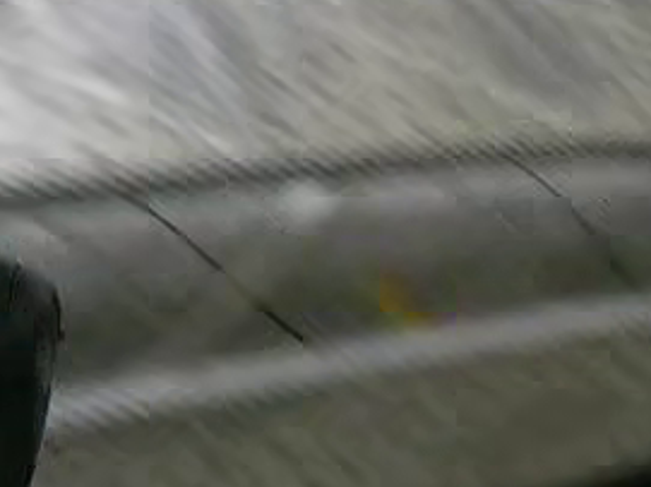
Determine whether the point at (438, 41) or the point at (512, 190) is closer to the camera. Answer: the point at (512, 190)
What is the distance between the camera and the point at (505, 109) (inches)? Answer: about 14.9 inches
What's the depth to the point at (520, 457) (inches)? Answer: about 17.4 inches
